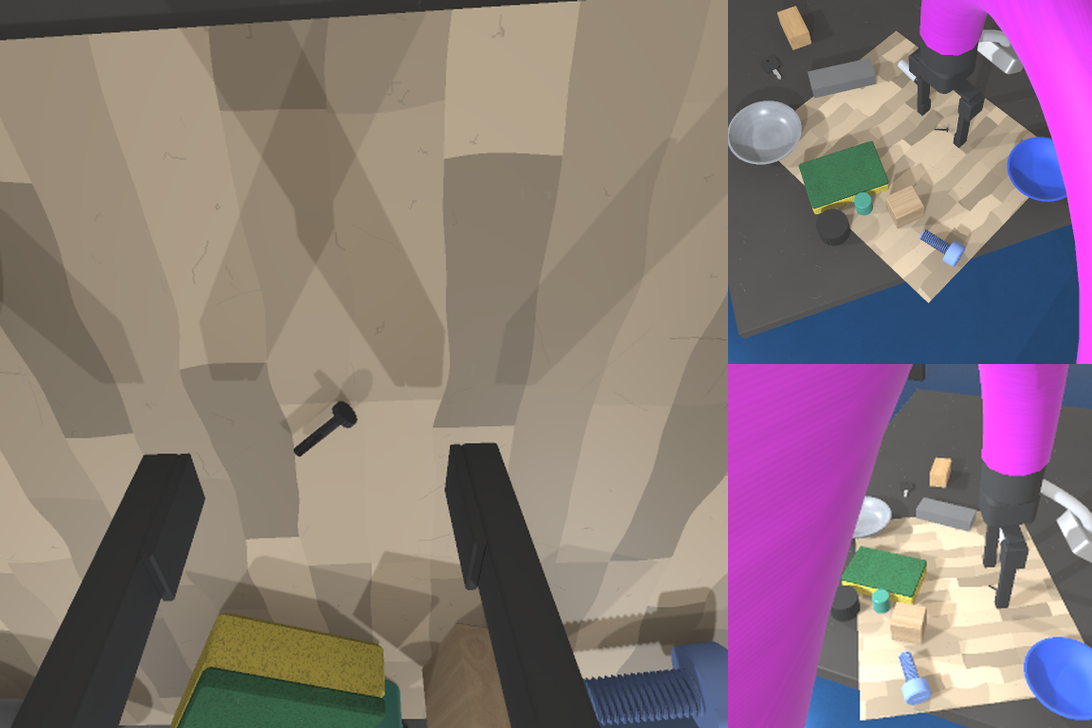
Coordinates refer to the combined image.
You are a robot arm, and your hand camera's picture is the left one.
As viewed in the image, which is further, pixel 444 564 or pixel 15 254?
pixel 444 564

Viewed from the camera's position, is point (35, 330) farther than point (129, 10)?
Yes

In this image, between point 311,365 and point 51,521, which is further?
point 51,521

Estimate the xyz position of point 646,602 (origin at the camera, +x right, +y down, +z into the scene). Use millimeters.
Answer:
(106, 89, 173)

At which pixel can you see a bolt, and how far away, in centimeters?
[341,418], 11.5 centimeters

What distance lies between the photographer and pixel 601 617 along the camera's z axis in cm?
17.9

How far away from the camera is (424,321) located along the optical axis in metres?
0.108

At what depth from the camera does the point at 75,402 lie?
121 millimetres

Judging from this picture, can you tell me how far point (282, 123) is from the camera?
0.086 metres

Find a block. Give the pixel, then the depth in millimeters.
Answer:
[464, 683], 164 millimeters

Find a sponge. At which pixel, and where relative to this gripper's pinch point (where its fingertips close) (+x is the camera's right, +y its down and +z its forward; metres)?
(282, 679), offset (-0.019, 0.087, 0.053)

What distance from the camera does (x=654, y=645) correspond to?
191mm

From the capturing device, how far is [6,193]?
9.3 cm

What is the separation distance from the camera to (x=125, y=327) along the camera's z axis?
0.358 ft

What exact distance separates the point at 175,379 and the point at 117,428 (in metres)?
0.026

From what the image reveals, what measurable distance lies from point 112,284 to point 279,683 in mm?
145

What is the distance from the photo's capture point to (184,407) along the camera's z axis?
122 mm

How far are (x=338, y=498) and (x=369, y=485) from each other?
1.1 cm

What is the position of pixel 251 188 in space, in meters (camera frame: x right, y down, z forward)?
(-0.022, -0.035, 0.092)

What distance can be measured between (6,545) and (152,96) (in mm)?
153
